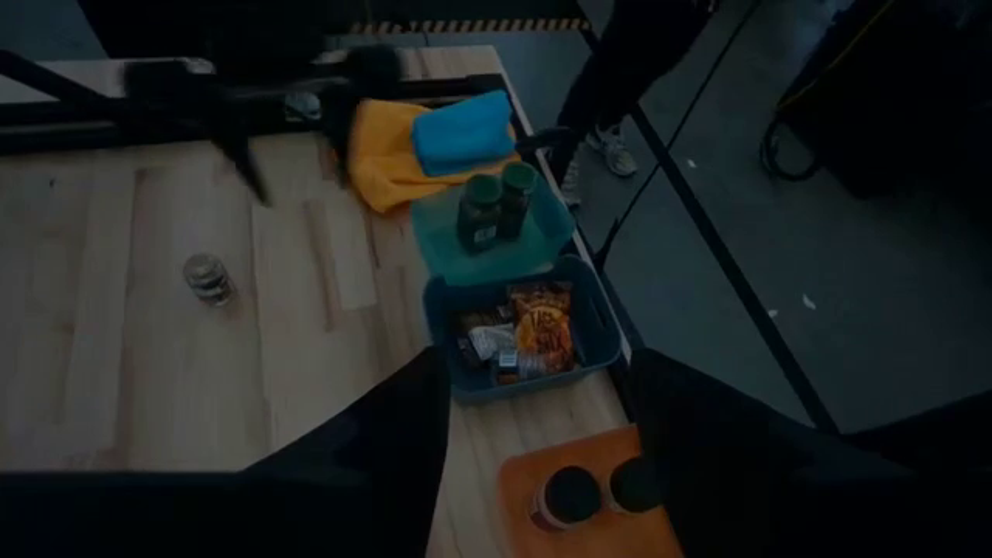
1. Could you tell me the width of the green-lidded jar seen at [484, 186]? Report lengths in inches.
2.0 in
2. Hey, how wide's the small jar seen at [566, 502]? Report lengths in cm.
4.2 cm
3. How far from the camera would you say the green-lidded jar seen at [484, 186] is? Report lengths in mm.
613 mm
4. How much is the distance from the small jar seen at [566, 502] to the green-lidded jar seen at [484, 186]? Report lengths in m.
0.364 m
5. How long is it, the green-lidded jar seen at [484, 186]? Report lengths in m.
0.100 m
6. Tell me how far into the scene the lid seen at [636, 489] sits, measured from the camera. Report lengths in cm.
44.0 cm
